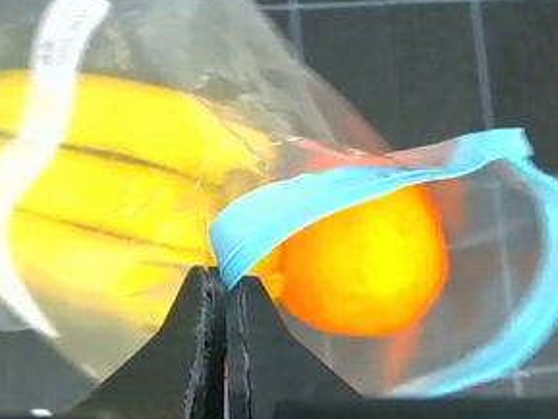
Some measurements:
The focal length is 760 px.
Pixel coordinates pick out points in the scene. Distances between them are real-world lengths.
[INFO] spatial distance the spot at <387, 43> to the spot at <508, 2>: 3.2 in.
[INFO] distance between the spot at <134, 371> and the spot at <506, 6>: 15.9 in.
[INFO] the spot at <506, 72> z-depth: 17.4 in.
